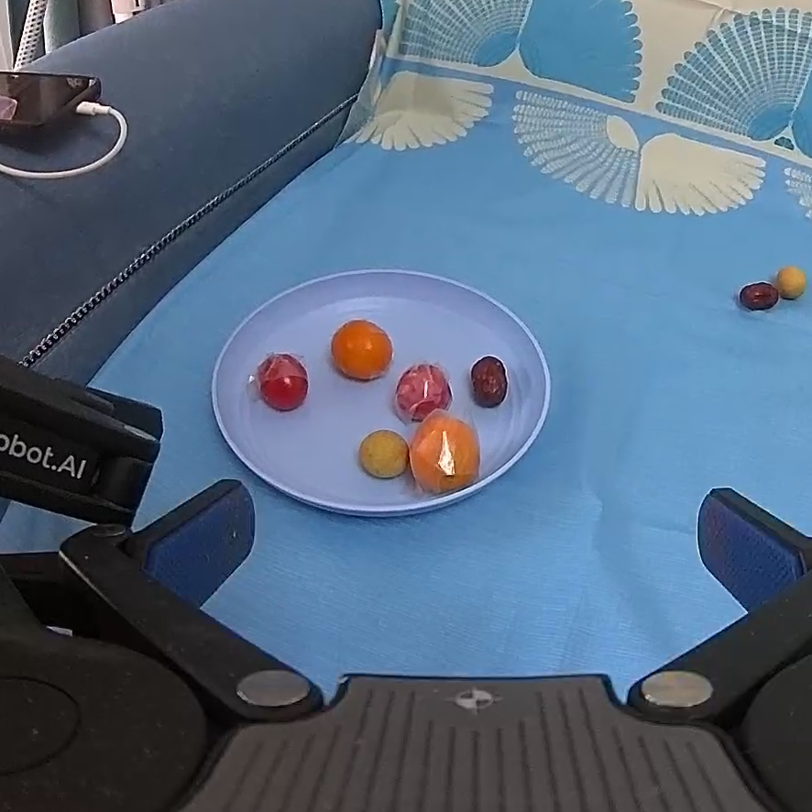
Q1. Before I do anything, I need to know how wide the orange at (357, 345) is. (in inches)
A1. 1.5 inches

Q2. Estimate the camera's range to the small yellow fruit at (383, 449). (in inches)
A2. 14.5 inches

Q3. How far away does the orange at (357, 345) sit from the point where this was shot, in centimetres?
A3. 41.7 centimetres

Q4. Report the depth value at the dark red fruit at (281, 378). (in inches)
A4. 15.4 inches

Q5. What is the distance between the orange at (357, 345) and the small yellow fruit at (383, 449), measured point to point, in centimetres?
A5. 7.7 centimetres

